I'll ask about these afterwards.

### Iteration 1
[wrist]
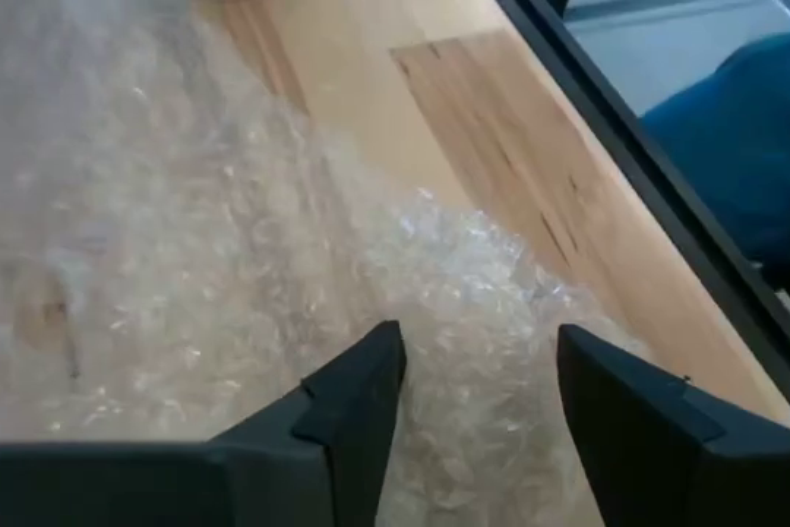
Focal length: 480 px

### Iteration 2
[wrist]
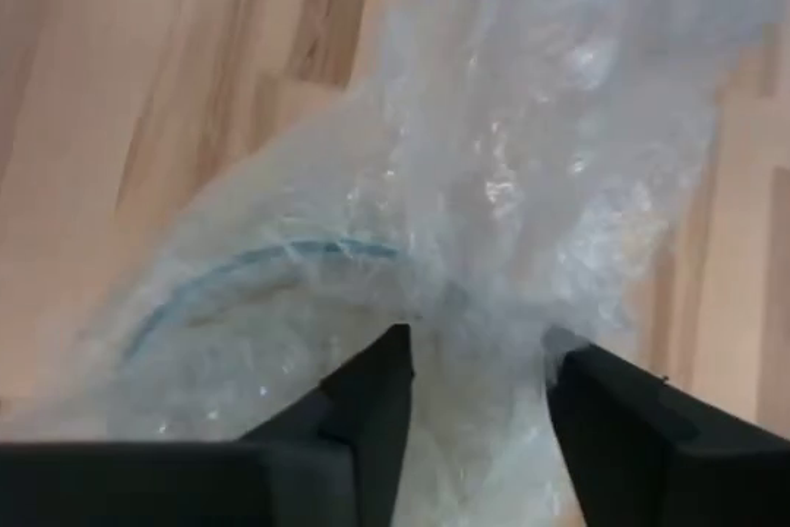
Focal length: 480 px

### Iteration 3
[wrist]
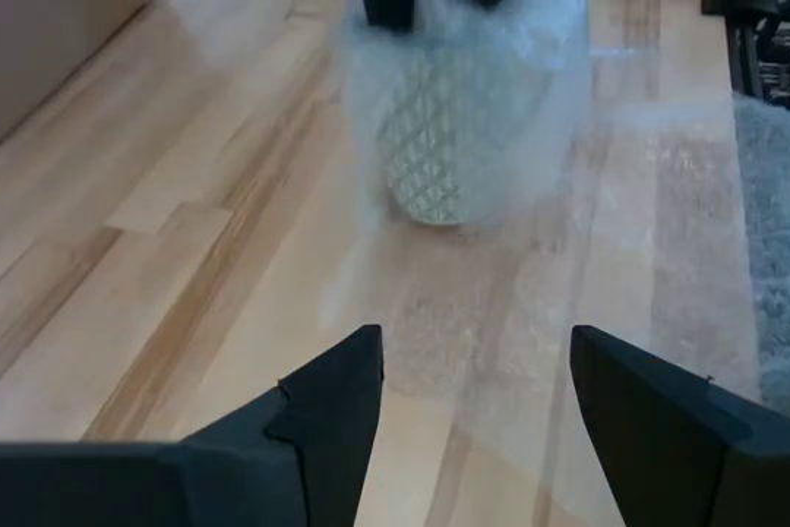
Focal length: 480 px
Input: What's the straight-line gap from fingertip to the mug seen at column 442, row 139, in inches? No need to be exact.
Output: 6 inches
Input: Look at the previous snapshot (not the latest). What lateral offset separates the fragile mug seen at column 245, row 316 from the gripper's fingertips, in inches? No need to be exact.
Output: left: 4 inches
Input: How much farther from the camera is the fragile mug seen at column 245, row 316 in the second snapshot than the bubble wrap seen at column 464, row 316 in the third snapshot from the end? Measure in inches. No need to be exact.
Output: 3 inches
